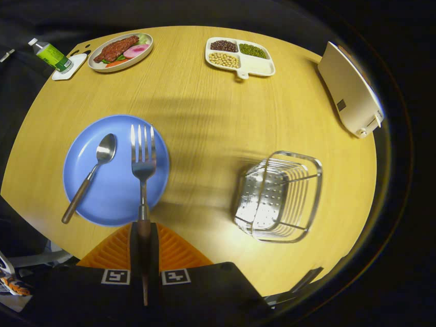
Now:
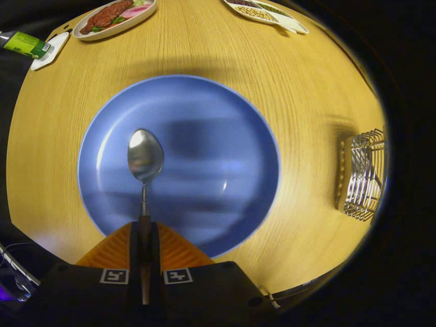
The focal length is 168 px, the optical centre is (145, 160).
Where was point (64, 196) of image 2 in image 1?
[50, 177]
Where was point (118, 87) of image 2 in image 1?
[103, 113]
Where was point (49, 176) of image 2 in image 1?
[44, 162]
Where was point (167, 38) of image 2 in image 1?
[145, 82]
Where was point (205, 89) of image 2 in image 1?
[145, 124]
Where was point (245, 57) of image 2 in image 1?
[188, 102]
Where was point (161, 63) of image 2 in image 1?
[133, 102]
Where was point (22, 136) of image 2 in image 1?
[32, 129]
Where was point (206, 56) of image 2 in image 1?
[161, 101]
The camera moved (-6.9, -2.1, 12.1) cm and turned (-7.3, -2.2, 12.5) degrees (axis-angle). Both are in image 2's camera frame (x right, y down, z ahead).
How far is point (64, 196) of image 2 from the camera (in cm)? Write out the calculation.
Match in image 1: (50, 177)
Lens distortion: too large to triangulate
Depth ≈ 24.4 cm
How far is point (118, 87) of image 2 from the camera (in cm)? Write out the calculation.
Match in image 1: (103, 113)
Lens distortion: too large to triangulate
Depth ≈ 21.5 cm
